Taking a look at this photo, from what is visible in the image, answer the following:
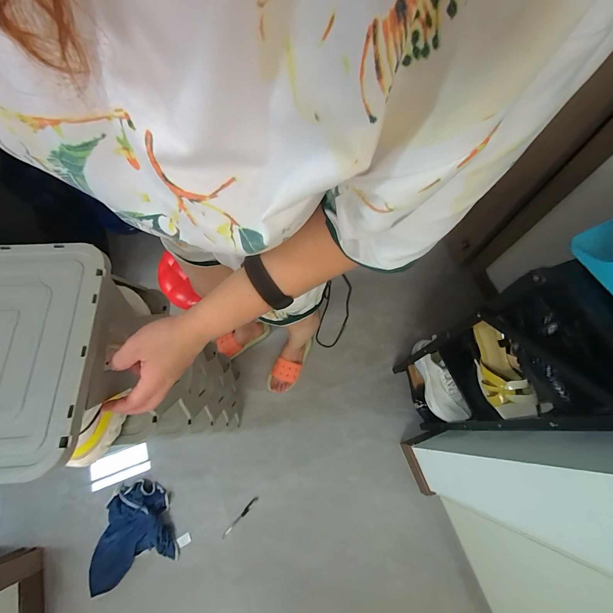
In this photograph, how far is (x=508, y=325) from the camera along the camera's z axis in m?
0.552

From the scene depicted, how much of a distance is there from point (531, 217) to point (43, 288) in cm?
135.1

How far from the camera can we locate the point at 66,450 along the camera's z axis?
11.48 inches

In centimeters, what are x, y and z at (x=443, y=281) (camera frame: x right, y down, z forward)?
(60.6, -11.0, 134.9)

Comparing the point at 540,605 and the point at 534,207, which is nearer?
the point at 540,605

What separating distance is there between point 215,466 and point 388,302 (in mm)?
921

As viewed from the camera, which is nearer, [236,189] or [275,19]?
[275,19]

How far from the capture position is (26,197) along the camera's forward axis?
1.068m

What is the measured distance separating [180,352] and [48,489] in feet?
3.983

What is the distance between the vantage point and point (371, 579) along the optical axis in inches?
35.58

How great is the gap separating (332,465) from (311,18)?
1147mm

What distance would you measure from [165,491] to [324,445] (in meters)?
0.554

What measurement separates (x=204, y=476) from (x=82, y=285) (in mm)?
923

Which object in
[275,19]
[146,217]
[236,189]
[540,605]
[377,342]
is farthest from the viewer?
[377,342]

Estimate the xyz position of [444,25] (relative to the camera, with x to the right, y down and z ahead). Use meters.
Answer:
(0.048, -0.097, 0.105)

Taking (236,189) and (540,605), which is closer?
(236,189)

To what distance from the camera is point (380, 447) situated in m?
1.072

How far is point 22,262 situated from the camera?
35.9 cm

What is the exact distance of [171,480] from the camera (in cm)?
103.3

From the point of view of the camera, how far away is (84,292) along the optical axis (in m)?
0.350

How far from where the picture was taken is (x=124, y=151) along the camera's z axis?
0.657 ft

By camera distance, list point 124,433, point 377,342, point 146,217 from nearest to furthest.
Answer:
point 146,217, point 124,433, point 377,342

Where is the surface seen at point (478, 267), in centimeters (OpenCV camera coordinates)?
(74.3, -16.9, 131.6)
